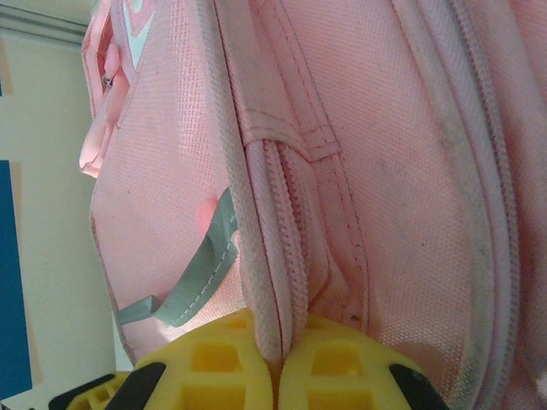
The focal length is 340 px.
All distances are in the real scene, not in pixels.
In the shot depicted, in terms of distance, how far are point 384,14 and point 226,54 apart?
4.0cm

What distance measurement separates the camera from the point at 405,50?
0.262 feet

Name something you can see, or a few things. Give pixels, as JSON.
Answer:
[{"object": "grey webbing strap", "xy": [201, 273]}]

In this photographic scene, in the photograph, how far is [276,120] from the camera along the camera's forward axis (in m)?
0.081

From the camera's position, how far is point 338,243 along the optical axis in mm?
95

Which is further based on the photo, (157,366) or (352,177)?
(352,177)

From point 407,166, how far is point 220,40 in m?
0.054

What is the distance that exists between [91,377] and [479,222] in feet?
2.657

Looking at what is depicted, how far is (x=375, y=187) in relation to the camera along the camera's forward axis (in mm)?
91

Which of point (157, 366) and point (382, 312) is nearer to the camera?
point (157, 366)

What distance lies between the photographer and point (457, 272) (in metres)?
0.080

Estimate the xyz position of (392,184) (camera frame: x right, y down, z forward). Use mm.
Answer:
(31, -5, 87)

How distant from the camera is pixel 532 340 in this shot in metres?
0.080

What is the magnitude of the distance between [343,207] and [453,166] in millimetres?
30

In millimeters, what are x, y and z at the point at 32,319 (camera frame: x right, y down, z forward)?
(-438, 209, 609)

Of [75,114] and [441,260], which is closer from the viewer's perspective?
[441,260]

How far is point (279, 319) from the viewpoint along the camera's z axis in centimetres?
7.0

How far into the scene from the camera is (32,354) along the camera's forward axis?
0.610m
